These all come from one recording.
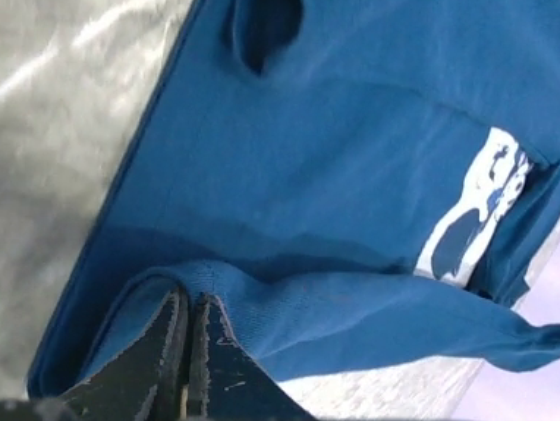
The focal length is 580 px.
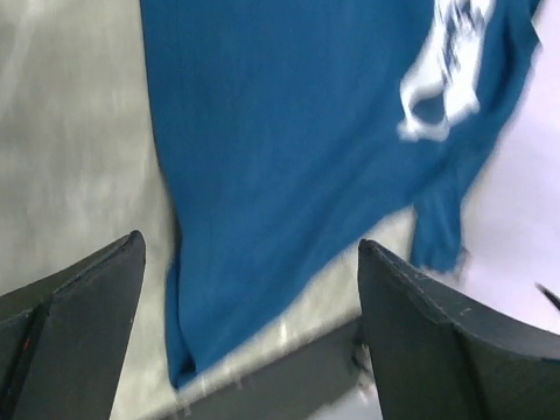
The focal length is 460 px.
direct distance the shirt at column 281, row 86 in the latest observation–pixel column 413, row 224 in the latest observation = 33.8 centimeters.
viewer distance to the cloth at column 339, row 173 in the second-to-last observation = 23.4 centimeters.
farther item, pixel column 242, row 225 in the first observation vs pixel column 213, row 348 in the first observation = Pixel column 242, row 225 in the first observation.
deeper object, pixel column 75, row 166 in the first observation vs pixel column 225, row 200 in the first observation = Pixel column 225, row 200 in the first observation.
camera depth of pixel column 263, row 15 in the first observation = 15.7 centimeters.
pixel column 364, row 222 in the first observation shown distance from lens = 28.5 centimeters.
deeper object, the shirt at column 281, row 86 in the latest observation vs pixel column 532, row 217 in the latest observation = Pixel column 532, row 217 in the latest observation.
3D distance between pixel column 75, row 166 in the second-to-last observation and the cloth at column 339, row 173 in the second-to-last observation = 11.8 centimeters.
